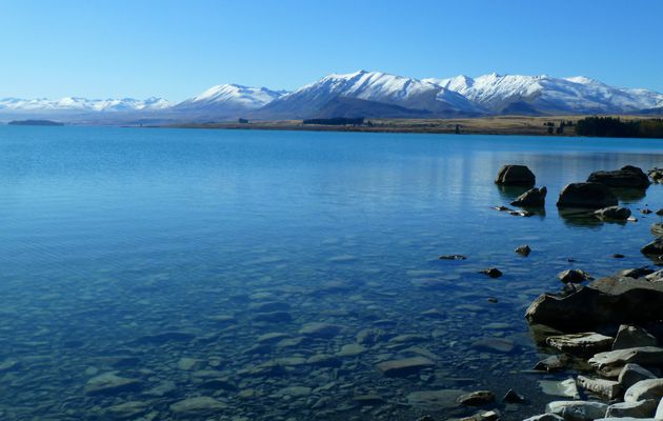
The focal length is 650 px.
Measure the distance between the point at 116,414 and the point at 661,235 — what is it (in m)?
26.2

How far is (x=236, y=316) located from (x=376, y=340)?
362 centimetres

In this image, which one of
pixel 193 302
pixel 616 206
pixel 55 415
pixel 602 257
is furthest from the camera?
pixel 616 206

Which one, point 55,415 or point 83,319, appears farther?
point 83,319

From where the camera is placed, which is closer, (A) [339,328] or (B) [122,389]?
(B) [122,389]

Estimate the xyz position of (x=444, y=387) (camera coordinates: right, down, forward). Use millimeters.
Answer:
(2106, 3301, 12156)

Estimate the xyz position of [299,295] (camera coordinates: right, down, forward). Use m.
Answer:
(-0.88, 2.32, 17.89)

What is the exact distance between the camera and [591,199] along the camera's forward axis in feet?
129

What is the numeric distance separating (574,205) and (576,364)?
90.6 feet

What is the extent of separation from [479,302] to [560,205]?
24.1 metres

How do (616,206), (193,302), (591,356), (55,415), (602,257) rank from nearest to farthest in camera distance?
(55,415), (591,356), (193,302), (602,257), (616,206)

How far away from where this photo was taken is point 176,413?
10992 millimetres

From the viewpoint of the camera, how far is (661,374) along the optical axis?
12.3m

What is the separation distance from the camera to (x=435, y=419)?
10.9 meters

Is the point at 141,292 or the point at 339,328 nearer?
the point at 339,328

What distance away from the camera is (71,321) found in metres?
15.3

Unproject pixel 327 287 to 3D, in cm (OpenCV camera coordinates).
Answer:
(-11, 222, 1870)

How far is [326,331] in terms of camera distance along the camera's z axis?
15.0 meters

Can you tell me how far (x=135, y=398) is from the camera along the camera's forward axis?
11.5 metres

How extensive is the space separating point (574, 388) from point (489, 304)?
5486 mm

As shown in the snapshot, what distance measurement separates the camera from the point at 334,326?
1527 cm

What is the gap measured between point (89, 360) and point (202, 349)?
7.29 ft

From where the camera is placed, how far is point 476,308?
55.6 ft
